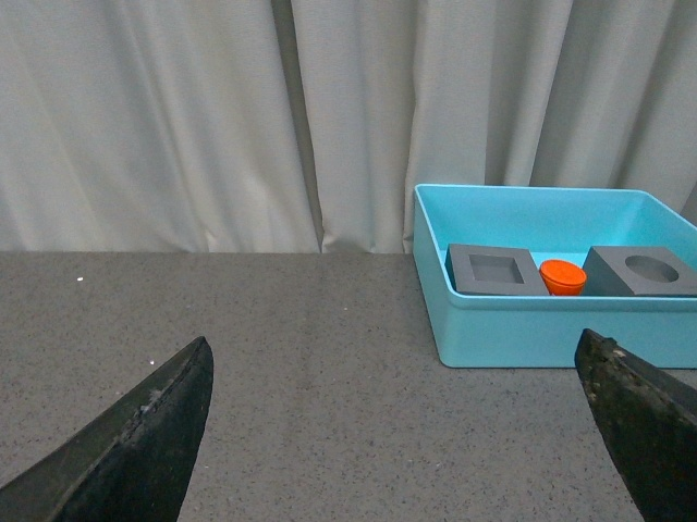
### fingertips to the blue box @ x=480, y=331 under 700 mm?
Yes.

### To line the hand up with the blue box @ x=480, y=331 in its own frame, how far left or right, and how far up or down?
Right by 117 mm and down by 192 mm.

